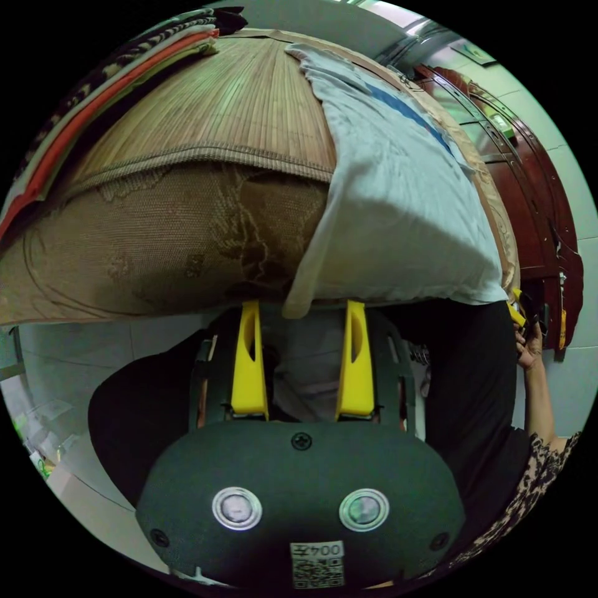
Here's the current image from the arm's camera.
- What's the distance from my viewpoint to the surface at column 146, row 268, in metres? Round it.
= 0.12
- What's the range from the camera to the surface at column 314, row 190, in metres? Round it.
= 0.12
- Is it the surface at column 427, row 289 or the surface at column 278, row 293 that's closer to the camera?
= surface at column 278, row 293
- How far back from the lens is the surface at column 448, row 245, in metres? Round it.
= 0.20
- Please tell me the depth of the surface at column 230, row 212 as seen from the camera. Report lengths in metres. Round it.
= 0.11
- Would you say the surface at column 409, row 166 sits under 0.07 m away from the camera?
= No
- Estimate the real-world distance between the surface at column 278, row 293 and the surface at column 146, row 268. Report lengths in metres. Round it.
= 0.15
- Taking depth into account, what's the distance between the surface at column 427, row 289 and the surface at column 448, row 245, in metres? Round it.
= 0.11
